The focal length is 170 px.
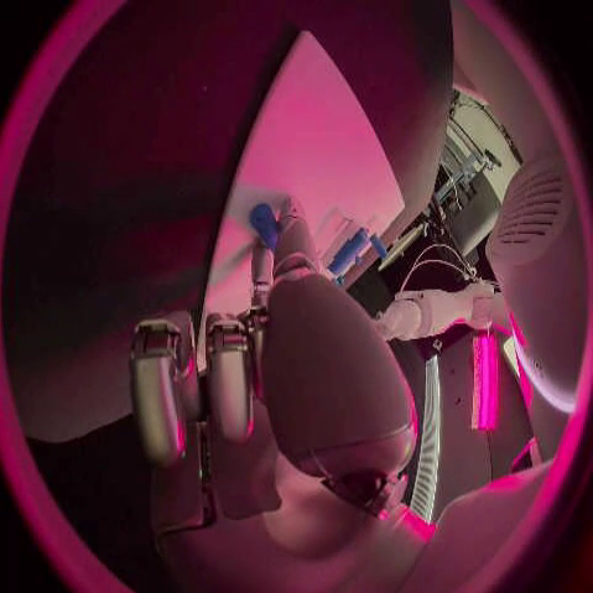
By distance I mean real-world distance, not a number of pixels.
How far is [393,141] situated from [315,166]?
4.32 inches

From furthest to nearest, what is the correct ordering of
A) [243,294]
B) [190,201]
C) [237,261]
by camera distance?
1. [243,294]
2. [237,261]
3. [190,201]

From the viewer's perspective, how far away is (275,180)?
0.094m

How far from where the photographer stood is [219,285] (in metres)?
0.137

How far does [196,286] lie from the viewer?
0.120 m

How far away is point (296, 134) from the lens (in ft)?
0.255

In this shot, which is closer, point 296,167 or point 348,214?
point 296,167

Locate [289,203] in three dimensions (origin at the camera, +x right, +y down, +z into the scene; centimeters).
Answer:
(-0.5, -5.2, 11.0)

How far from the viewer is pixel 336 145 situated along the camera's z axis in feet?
0.324

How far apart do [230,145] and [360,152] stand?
111mm

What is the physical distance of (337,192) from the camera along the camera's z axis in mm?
142

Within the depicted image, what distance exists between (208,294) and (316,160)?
12.3cm

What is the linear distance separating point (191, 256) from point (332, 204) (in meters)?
0.130

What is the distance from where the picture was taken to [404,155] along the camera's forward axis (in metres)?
0.162

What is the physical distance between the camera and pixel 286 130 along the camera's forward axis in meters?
0.073

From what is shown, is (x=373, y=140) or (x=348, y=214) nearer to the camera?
(x=373, y=140)

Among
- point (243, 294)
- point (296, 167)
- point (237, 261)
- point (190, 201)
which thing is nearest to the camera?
point (190, 201)

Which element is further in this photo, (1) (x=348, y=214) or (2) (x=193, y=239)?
(1) (x=348, y=214)

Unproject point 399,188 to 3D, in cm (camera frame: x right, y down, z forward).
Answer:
(18.2, -15.1, 23.8)

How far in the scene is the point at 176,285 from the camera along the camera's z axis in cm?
10.4

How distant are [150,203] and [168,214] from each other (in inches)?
0.47

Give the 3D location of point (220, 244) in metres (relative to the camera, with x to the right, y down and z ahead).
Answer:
(-0.052, -0.029, 0.105)

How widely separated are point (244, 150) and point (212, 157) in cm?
1.7
